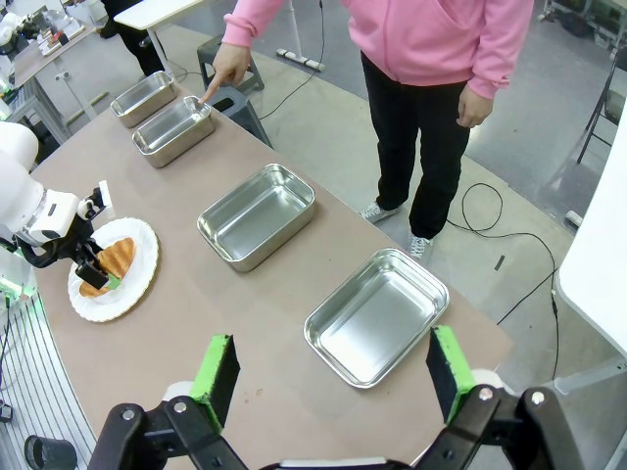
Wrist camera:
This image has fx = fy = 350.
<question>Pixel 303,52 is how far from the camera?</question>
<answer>Pixel 303,52 sits about 2541 millimeters away.</answer>
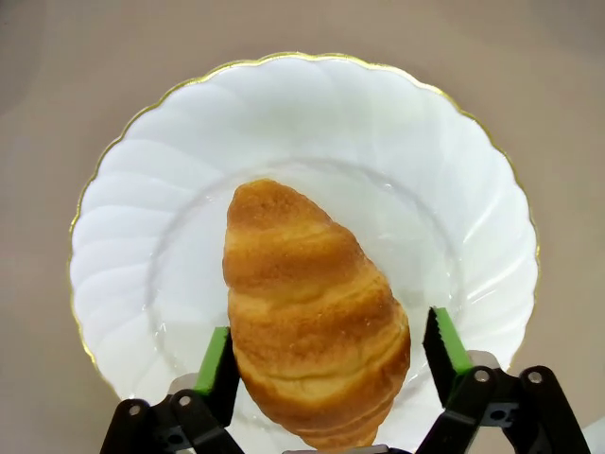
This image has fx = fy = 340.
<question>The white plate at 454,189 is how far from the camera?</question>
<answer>The white plate at 454,189 sits about 128 millimeters away.</answer>
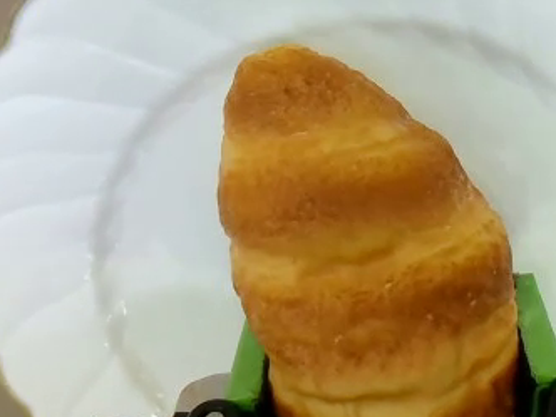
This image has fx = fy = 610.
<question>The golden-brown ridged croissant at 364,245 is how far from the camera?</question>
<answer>The golden-brown ridged croissant at 364,245 sits about 111 millimeters away.</answer>
